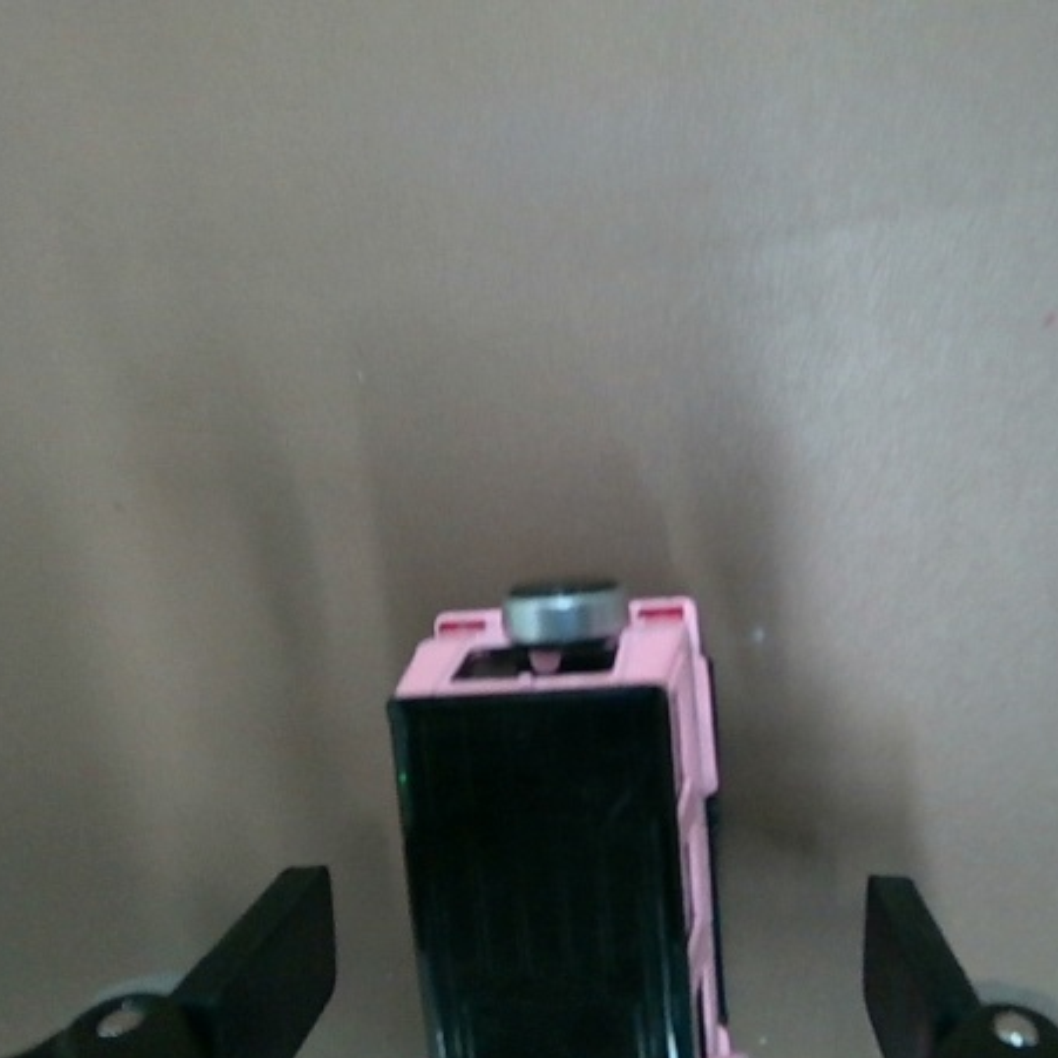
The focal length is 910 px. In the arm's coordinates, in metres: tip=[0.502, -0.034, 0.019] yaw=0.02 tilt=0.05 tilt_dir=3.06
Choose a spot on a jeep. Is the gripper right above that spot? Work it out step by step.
Jeep: at (554, 880)
Where the gripper would land: (607, 897)
Offset right in the picture ≈ -0.005 m
Offset up in the picture ≈ 0.016 m
Picture right, in the arm's axes = (cos(yaw), sin(yaw)) = (cos(0.02), sin(0.02)) = (1.000, 0.020)
Picture up, in the arm's axes = (-sin(yaw), cos(yaw)) = (-0.020, 1.000)
Move = offset right · picture right + offset up · picture up = -0.005 · (1.000, 0.020) + 0.016 · (-0.020, 1.000) = (-0.005, 0.016) m
Goal = tip + move = (0.502, -0.034) + (-0.005, 0.016) = (0.497, -0.018) m
Length of the move = √((-0.005)² + 0.016²) = 0.017 m
Lined up (within 0.02 m)? 0.017 < 0.02, so yes
